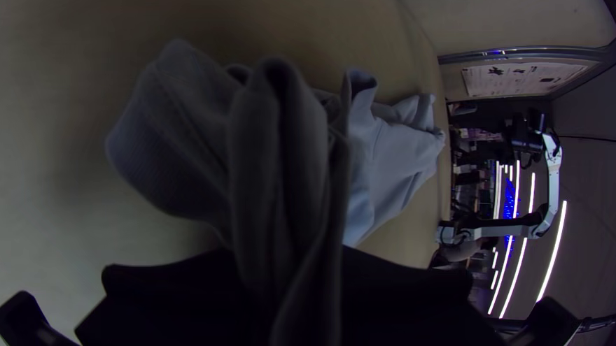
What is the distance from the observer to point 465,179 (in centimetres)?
184.6

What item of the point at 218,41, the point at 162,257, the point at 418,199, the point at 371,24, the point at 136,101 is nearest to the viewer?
the point at 136,101

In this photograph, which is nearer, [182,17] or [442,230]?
[182,17]

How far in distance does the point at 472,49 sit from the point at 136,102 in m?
1.200

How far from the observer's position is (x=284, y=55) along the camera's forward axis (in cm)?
17.9

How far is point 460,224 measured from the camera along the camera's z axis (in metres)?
0.663

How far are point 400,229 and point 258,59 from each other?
0.348m

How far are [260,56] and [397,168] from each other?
178 mm

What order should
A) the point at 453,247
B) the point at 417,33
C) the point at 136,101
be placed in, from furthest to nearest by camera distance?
the point at 453,247 → the point at 417,33 → the point at 136,101

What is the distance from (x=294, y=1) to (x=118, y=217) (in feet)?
0.737

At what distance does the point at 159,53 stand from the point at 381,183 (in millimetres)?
216

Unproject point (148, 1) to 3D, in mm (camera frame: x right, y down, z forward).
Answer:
(-93, -105, 93)

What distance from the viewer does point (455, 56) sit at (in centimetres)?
89.3

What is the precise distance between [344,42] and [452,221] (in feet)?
2.306

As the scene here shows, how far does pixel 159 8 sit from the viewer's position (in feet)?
0.328

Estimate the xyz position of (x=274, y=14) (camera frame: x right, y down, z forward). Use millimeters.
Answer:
(-25, -133, 169)

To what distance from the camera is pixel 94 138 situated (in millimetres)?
83

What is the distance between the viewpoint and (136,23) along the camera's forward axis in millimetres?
91

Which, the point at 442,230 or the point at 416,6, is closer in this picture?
the point at 416,6

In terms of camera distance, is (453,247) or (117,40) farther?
(453,247)

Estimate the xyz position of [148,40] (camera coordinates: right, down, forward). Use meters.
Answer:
(-0.088, -0.076, 0.099)

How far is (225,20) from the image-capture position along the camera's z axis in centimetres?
13.6

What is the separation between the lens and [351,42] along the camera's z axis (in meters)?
0.262
